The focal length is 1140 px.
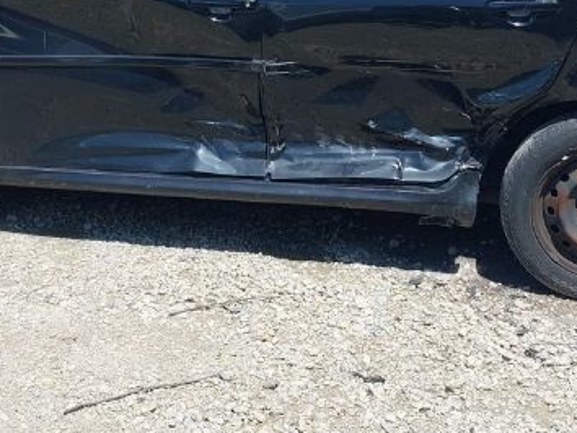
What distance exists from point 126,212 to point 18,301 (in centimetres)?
99

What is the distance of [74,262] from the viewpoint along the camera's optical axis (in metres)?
4.67

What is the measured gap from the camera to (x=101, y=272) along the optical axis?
15.1ft

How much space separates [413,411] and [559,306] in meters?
1.05

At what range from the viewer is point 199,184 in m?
4.58

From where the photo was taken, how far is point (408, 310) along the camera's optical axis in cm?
439

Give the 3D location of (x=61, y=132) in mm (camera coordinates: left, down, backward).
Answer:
(931, -345, -4658)

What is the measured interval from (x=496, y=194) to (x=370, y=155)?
0.60 metres

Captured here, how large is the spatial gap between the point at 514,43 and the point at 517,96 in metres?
0.21

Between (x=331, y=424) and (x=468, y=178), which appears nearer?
(x=331, y=424)

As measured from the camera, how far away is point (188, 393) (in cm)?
375

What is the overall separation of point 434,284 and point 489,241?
1.87ft

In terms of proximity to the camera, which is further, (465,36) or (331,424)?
(465,36)

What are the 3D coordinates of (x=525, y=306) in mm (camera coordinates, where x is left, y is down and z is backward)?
(-920, 348, -4462)

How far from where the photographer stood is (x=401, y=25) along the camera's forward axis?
4.28m

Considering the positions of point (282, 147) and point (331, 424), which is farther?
point (282, 147)

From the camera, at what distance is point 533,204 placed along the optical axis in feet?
14.5

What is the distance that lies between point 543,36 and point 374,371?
4.60 ft

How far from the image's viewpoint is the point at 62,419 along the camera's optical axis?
359 cm

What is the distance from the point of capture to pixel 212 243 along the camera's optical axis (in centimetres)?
491

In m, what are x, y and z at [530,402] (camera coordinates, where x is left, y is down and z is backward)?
(-0.79, 0.61, -3.79)
